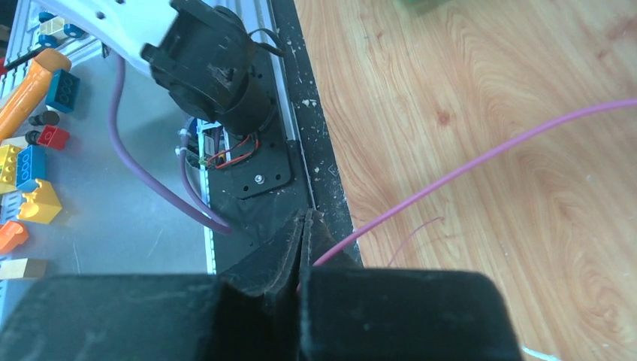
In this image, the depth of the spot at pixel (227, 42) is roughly 0.266 m.
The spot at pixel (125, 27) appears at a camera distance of 0.242 m.
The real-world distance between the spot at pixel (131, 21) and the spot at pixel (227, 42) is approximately 0.072 m.
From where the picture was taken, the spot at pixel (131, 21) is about 0.242 m away.
